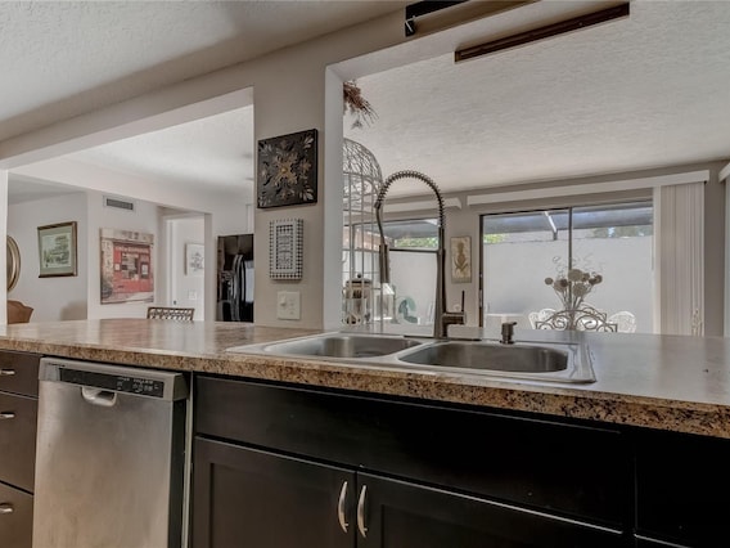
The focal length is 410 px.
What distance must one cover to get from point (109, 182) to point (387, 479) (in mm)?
4331

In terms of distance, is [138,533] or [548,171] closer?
[138,533]

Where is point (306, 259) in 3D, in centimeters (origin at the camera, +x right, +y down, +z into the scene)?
(-24, -6, 170)

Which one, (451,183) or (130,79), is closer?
(130,79)

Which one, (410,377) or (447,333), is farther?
(447,333)

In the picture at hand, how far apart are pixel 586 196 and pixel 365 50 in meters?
4.02

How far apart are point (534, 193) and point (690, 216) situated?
1517mm

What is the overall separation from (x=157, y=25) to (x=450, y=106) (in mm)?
1711

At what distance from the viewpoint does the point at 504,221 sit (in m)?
5.27

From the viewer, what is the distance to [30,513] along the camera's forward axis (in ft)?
4.31

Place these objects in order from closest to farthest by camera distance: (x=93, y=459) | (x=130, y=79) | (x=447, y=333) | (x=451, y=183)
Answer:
(x=93, y=459), (x=447, y=333), (x=130, y=79), (x=451, y=183)

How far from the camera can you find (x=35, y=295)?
16.7ft

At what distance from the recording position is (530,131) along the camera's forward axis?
10.3 feet

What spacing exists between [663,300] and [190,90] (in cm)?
468

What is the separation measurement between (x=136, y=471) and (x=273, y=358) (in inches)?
20.5

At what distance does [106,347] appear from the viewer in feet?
3.77

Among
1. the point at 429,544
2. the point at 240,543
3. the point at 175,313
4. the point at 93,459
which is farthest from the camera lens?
the point at 175,313

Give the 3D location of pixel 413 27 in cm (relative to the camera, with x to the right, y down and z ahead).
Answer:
(18, -91, 151)

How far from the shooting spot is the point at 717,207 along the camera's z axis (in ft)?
13.2

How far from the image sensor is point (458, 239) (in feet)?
17.7

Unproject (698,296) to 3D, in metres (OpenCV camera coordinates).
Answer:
(3.32, 0.22, 4.06)

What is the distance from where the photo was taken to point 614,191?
448cm

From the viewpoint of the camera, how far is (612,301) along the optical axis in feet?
15.4
